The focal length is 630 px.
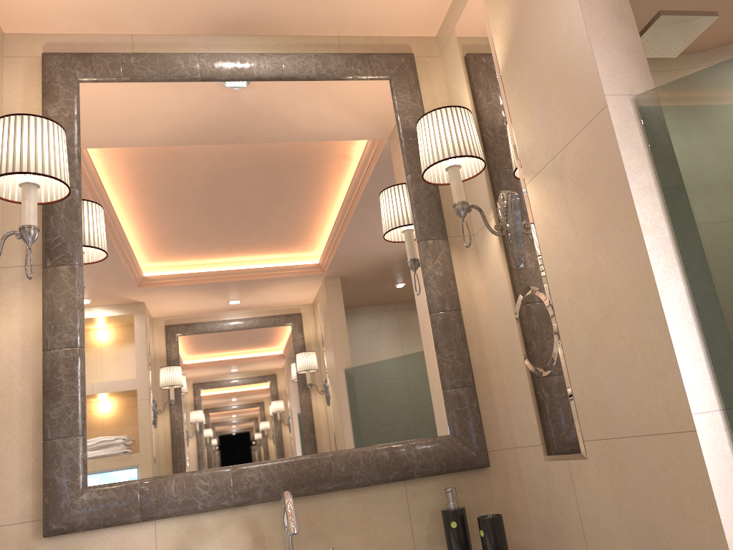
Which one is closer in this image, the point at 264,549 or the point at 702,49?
the point at 264,549

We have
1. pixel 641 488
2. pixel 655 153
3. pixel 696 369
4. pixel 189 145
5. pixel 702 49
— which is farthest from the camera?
pixel 655 153

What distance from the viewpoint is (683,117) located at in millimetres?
4462

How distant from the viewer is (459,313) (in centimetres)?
184

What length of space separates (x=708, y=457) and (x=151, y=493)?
3.99 feet

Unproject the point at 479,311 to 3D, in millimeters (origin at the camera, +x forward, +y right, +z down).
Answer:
(1892, 338, 110)

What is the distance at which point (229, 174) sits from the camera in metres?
1.84

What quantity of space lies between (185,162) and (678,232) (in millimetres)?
3098

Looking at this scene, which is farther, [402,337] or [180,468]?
[402,337]

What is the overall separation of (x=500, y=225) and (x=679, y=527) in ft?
2.71

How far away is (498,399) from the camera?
71.8 inches

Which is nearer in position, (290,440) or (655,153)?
(290,440)

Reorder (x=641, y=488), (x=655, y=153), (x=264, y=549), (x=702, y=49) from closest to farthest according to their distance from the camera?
(x=641, y=488), (x=264, y=549), (x=702, y=49), (x=655, y=153)

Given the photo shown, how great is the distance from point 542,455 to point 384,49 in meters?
1.36

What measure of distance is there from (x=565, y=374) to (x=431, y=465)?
44 centimetres

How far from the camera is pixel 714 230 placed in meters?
4.24

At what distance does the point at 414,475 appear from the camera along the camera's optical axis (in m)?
1.68

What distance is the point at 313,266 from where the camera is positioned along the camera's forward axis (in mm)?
1811

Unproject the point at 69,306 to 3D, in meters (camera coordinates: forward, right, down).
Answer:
(1.63, -0.76, 0.08)

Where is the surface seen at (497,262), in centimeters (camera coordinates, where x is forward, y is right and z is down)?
(182, 38, -4)

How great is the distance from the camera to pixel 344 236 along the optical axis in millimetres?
1857

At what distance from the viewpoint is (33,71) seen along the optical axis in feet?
6.03

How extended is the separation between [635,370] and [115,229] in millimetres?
1342
